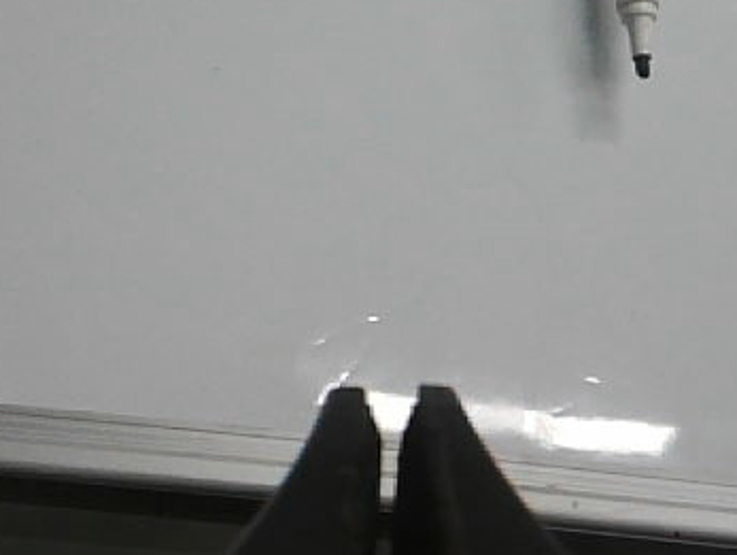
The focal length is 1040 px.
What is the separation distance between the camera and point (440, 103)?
1.194ft

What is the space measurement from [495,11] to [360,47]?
2.07 inches

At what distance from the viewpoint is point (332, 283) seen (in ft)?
1.140

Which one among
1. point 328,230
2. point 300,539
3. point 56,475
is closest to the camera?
point 300,539

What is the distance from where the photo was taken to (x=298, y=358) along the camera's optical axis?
1.122 feet

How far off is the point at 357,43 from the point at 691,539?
198 mm

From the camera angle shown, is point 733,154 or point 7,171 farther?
point 733,154

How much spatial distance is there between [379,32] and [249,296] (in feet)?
0.344

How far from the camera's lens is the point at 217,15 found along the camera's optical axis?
14.27 inches

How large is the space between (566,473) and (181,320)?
13.3 cm

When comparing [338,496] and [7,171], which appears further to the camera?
[7,171]

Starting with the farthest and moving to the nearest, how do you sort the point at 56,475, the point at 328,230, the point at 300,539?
the point at 328,230
the point at 56,475
the point at 300,539

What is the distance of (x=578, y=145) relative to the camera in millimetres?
366

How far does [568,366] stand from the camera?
0.350 metres

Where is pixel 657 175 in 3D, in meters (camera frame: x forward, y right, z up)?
(0.366, 0.102, 0.036)

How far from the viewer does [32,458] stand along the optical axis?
1.066 feet

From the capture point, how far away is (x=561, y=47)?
0.373 m

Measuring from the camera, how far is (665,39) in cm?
37.7

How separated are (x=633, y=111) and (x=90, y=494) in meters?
0.223

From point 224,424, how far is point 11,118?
0.403 ft

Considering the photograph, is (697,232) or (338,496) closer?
(338,496)

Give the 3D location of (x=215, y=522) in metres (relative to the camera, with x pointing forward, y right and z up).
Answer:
(0.340, -0.048, -0.076)

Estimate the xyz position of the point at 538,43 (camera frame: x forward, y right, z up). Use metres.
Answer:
(0.372, 0.062, 0.084)
